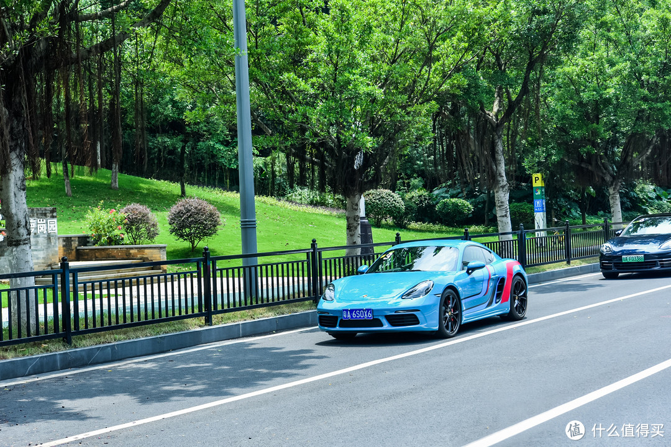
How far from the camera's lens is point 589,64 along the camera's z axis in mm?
25703

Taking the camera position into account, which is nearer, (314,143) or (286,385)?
(286,385)

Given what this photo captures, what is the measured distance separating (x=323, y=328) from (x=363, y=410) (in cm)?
383

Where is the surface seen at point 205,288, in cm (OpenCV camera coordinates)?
(-218, 109, 1084)

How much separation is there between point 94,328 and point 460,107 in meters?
16.8

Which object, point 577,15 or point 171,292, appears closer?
point 171,292

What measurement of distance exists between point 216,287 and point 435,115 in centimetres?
1477

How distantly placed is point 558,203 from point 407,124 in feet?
82.5

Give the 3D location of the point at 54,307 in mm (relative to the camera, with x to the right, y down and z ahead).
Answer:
(-3879, 1164, 8938)

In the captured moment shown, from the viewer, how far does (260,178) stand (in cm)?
4869

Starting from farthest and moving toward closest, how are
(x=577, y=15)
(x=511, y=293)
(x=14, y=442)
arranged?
(x=577, y=15) → (x=511, y=293) → (x=14, y=442)

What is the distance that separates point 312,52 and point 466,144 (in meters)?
13.8

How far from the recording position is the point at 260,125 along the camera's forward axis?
17844 mm

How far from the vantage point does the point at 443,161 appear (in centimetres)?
3025

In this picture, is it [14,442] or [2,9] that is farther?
[2,9]

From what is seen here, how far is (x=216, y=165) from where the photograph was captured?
50719mm

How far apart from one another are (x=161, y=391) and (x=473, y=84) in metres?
15.8

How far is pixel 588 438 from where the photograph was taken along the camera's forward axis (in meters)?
4.77

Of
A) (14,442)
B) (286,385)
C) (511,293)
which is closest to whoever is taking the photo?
(14,442)

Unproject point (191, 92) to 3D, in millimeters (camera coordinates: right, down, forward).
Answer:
(-4075, -3723, 18312)

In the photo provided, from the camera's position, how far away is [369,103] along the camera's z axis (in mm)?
15711

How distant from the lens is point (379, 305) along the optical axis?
9.02 m

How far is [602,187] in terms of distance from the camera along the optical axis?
3991 cm
